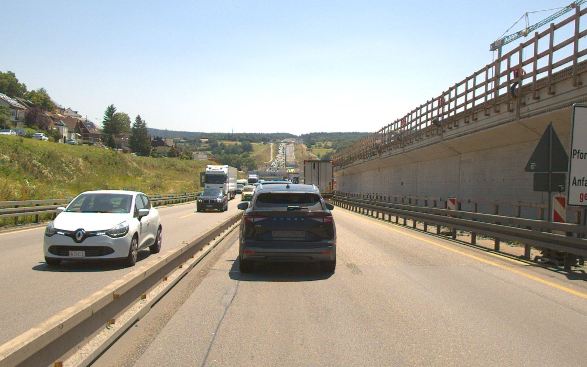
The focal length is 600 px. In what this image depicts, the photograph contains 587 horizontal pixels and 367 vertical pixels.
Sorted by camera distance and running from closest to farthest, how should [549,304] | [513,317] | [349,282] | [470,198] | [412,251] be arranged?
[513,317], [549,304], [349,282], [412,251], [470,198]

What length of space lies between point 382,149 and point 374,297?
40.7 metres

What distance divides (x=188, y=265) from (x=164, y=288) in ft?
8.37

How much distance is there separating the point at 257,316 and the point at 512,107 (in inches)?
695

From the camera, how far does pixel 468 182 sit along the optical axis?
3040 centimetres

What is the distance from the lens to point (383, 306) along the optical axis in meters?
7.92

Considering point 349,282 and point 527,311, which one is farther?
point 349,282

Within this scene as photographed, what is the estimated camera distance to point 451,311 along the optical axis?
25.7ft

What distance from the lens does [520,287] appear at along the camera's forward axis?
32.0 ft

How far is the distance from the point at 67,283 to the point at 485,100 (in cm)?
1925

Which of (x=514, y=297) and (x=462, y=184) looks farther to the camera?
(x=462, y=184)

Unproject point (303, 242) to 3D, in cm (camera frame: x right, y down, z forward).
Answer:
(18, 98, 1035)

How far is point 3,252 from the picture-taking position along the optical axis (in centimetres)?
1412

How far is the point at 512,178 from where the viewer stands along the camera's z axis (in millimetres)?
24562

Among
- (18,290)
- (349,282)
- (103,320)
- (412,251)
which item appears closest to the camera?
(103,320)

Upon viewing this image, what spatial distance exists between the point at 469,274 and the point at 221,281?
4590mm

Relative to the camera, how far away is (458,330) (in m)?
6.67

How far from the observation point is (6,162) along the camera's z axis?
141 feet

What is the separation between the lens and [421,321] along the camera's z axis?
7048 mm

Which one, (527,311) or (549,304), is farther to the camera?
(549,304)

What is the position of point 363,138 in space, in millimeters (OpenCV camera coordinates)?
(7082, -4332, 61362)

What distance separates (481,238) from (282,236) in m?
11.3

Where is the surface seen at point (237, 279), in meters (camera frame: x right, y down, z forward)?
(-0.95, 1.55, 10.22)
